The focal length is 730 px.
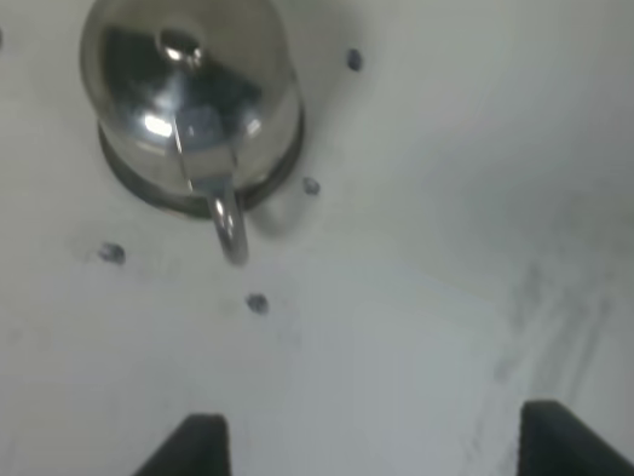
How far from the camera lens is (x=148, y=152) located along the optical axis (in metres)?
0.272

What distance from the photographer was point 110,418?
340 millimetres

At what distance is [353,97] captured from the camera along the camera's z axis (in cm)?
36.7

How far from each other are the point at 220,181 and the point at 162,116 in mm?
32

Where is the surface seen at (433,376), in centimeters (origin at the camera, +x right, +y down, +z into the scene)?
(5.7, 6.7, 35.4)

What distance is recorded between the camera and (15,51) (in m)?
0.352

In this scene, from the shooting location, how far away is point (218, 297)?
35.0 cm

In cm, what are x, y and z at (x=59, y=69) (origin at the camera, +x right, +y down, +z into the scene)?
(-12.0, -7.8, 35.3)

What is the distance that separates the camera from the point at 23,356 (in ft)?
1.116

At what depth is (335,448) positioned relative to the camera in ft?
1.135

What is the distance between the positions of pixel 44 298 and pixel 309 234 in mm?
125

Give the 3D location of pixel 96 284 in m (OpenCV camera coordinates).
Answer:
(-0.102, 0.021, 0.346)

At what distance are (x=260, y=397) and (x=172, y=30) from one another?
0.172 metres

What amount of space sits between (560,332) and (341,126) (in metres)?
0.149

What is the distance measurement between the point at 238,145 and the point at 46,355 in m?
0.144

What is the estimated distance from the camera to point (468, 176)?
368 mm

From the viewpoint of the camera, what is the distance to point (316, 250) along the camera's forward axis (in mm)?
357

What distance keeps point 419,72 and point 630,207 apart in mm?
128
